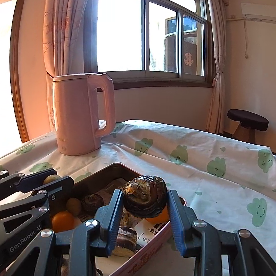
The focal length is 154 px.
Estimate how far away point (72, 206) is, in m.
0.21
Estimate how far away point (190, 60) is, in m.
1.70
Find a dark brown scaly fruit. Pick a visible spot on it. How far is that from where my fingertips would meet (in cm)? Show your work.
Where the fingertips would meet: at (145, 196), depth ~ 12.9 cm
Dark brown scaly fruit: at (144, 197), depth ~ 11.0 cm
Ahead = object depth - fingertip depth = 11.0 - 12.9 = -1.9 cm
Right of the fingertips ~ -0.1 cm
Down from the fingertips ~ -0.5 cm
Distance = sqrt(ahead**2 + right**2 + down**2) = sqrt((-1.9)**2 + (-0.1)**2 + (-0.5)**2) = 2.0 cm
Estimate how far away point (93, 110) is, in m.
0.38
